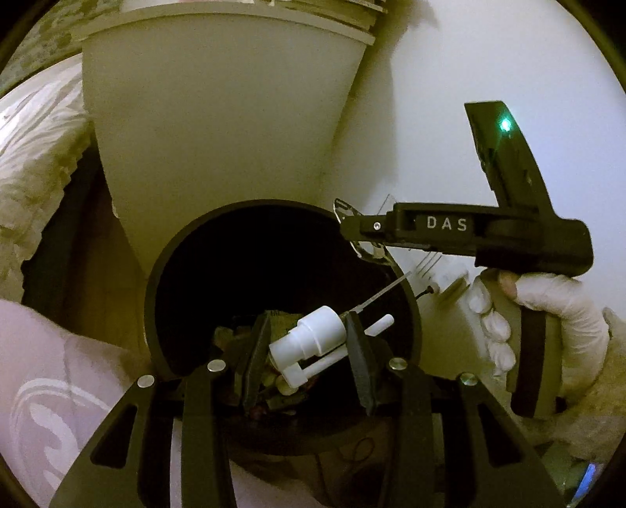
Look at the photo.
(1) Distance, the white bedside cabinet seen at column 220, row 128 to the point at column 165, row 239, in metres?
Solution: It comes to 0.362 meters.
(2) What's the camera depth reading for the point at column 403, row 71, in metres?
Solution: It's about 0.378 meters away.
(3) Camera distance of the point at column 168, row 250, in metres?
Solution: Roughly 0.221 meters.
(4) Tell me whether the point at column 444, row 301 is closer to the camera than the point at column 463, row 216. Reply YES or NO.
Solution: NO
(5) With the round black trash bin seen at column 164, row 274 as zero, what's the depth of the white bedside cabinet seen at column 220, row 128, in metres?
Solution: Something like 0.238 meters.
